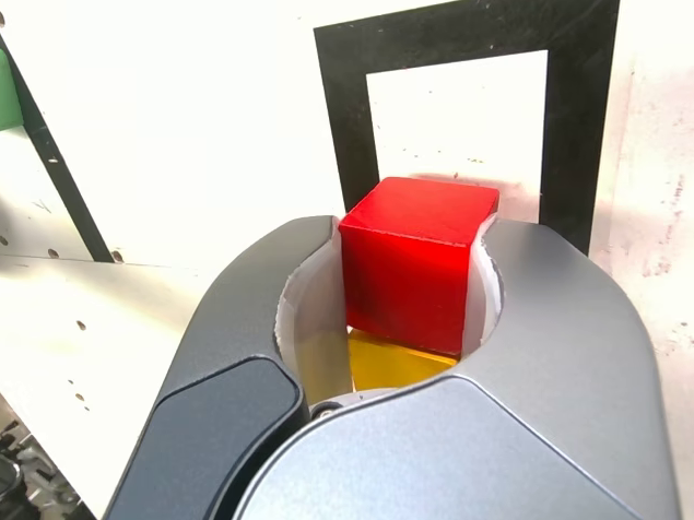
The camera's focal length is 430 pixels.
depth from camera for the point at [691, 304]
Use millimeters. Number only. 158
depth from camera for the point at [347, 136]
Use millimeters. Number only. 174
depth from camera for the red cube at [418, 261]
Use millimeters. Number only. 114
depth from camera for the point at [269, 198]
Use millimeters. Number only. 204
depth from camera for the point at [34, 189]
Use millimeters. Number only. 266
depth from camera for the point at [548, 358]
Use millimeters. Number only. 66
